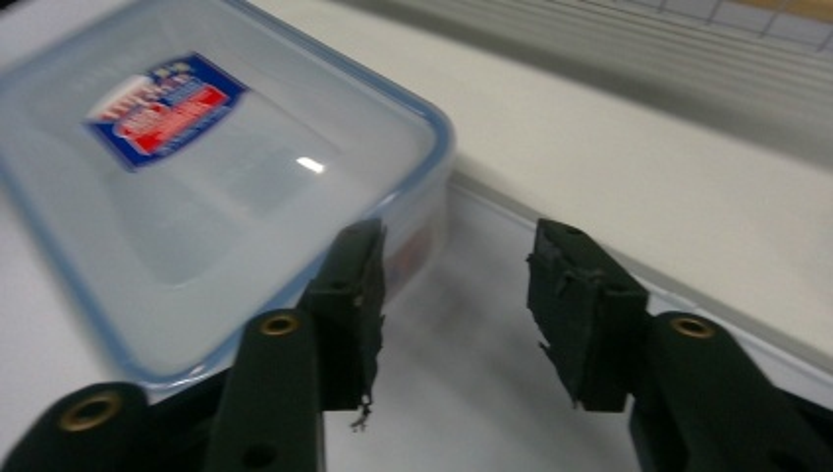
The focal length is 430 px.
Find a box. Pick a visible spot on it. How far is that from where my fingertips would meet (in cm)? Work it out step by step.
Where the fingertips would meet: pixel (449, 260), depth: about 11.2 cm
Box: pixel (197, 168), depth: about 14.2 cm
Ahead = object depth - fingertip depth = 14.2 - 11.2 = 3.0 cm
Right of the fingertips: about -8.2 cm
Down from the fingertips: about -2.9 cm
Total distance = sqrt(ahead^2 + right^2 + down^2) = sqrt(3.0^2 + (-8.2)^2 + (-2.9)^2) = 9.2 cm
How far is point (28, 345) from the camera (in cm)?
19.6
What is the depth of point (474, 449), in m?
0.151
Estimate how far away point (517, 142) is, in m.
0.204
